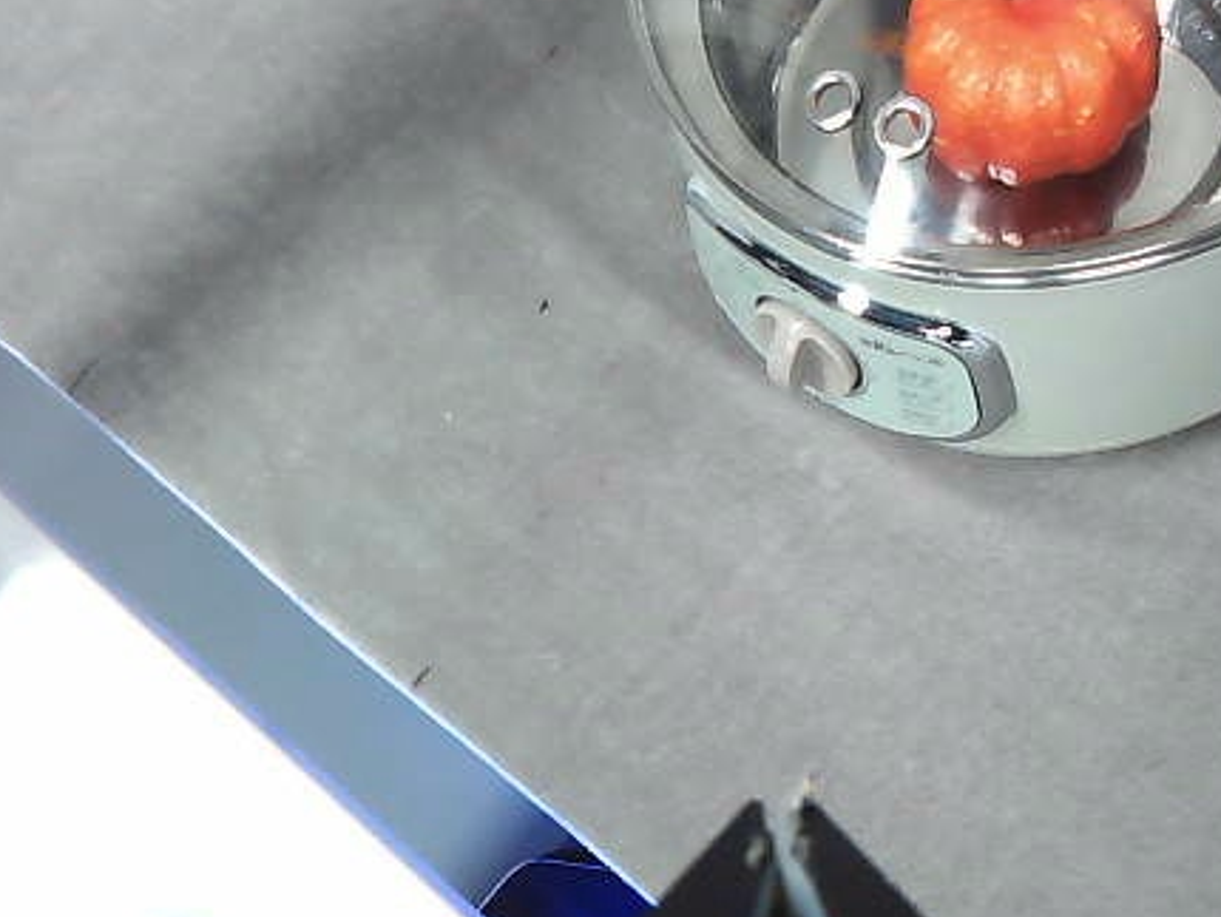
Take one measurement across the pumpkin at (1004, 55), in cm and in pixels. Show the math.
Real span: about 7.9 cm
Opposite edges: (901, 55), (1157, 55)
Span in pixels = 1157 - 901 = 256 px
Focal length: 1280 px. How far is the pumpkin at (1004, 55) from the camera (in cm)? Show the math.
Distance from the camera = focal length * real span / span in pixels = 1280 * 7.9 / 256 = 39.5 cm
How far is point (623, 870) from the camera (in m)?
0.443
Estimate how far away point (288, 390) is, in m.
0.532
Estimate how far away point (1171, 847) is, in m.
0.411
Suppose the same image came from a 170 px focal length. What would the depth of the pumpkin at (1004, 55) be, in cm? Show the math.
Distance from the camera = focal length * real span / span in pixels = 170 * 7.9 / 256 = 5.2 cm
